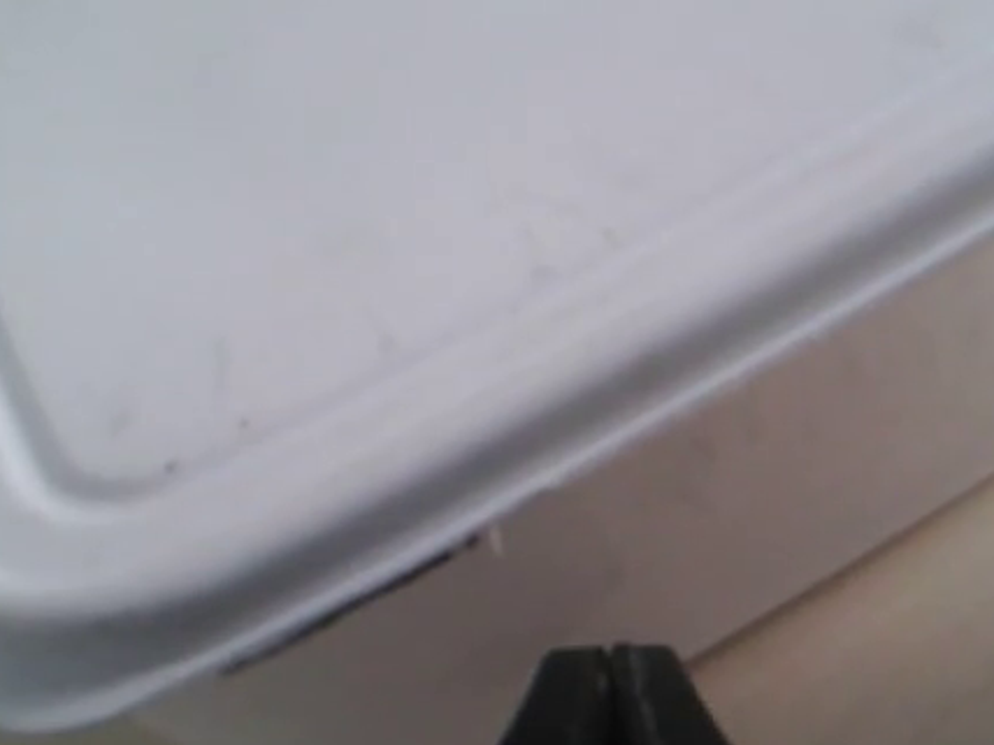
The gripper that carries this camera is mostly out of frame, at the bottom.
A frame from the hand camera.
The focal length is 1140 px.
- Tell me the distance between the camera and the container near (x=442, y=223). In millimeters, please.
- 109 millimeters
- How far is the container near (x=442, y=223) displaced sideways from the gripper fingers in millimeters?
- 16 millimeters left
